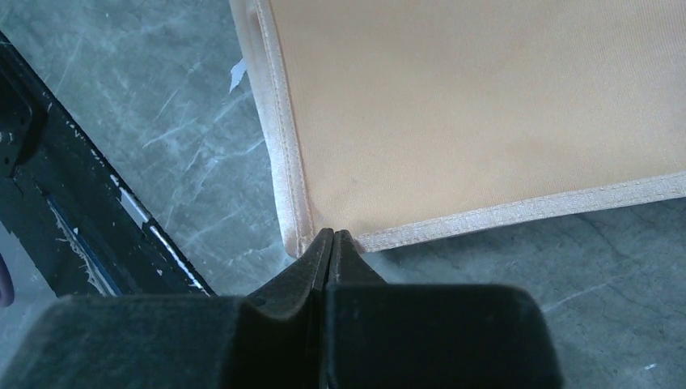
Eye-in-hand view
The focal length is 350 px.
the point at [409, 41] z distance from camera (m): 0.16
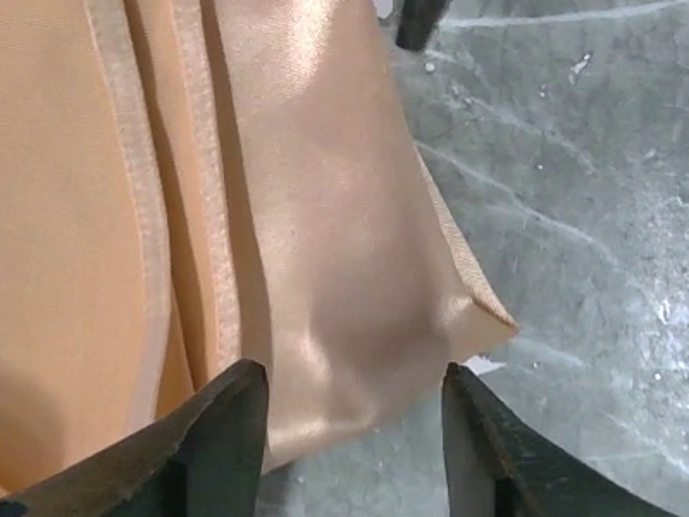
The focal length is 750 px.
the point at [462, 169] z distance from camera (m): 0.17
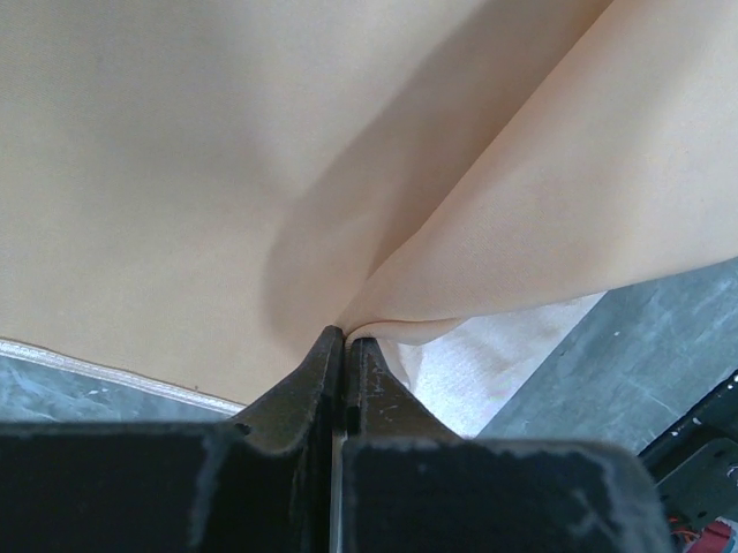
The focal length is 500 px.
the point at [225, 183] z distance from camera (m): 0.17
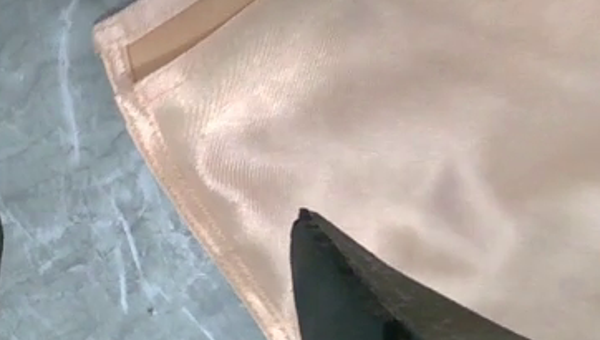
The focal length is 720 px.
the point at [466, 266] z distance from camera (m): 0.22
